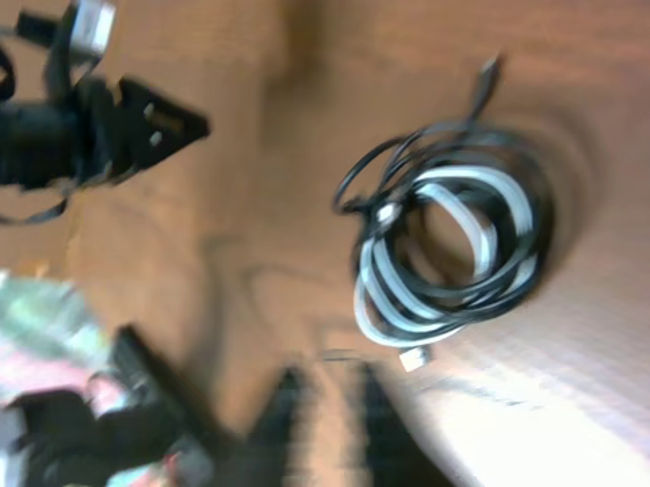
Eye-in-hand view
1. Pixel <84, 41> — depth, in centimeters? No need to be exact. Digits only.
31
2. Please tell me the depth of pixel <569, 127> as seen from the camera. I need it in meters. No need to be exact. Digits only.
0.24
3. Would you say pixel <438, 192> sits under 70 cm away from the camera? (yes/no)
Yes.
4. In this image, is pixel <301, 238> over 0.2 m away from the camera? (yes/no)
Yes.
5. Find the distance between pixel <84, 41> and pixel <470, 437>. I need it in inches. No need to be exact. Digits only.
15
